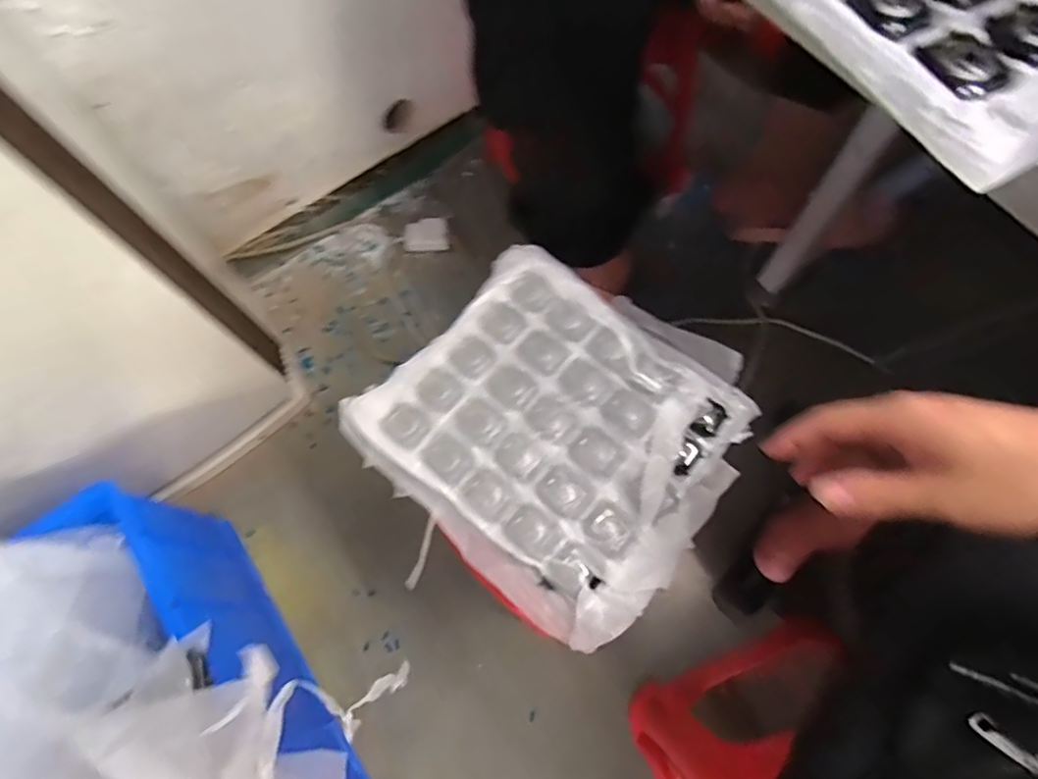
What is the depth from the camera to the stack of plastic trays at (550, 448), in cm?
57.7
